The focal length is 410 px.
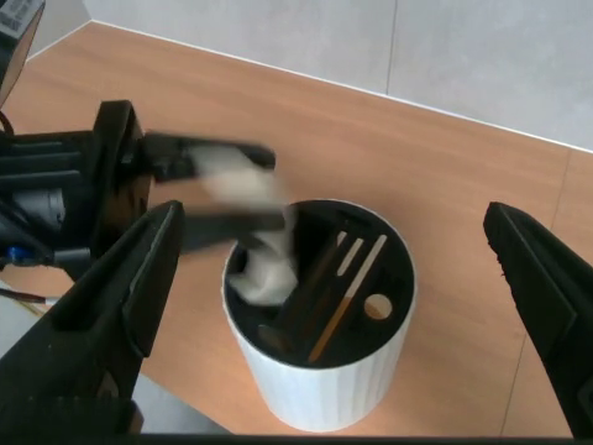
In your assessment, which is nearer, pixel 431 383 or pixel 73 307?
pixel 73 307

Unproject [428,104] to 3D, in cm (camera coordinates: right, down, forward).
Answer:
(22.9, -20.4, 68.9)

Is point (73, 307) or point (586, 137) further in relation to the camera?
point (586, 137)

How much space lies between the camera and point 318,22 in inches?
26.99

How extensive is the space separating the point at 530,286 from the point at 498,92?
23.40 inches

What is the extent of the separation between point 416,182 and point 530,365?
307mm

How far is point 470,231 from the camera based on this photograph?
56.9 centimetres

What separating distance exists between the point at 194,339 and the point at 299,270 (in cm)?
24.1

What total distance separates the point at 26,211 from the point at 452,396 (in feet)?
1.42

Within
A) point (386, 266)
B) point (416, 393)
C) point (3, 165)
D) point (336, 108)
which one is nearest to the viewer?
point (3, 165)

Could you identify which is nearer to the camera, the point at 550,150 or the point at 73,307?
the point at 73,307

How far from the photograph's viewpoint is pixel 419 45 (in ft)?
2.03

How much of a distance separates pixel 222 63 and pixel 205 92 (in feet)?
0.26

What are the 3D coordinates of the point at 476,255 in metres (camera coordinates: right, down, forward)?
(0.247, 0.045, 0.544)

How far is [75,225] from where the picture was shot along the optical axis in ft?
0.73

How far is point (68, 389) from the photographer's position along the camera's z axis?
0.07 metres

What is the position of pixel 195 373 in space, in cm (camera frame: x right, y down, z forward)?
(-11.9, 18.0, 48.0)

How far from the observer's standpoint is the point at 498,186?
60.5 centimetres

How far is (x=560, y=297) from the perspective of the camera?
0.10 meters

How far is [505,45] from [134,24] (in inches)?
31.79

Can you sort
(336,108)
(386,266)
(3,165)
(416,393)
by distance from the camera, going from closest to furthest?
(3,165), (386,266), (416,393), (336,108)

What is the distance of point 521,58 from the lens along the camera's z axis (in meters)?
0.55

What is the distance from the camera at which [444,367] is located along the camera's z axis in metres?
0.46
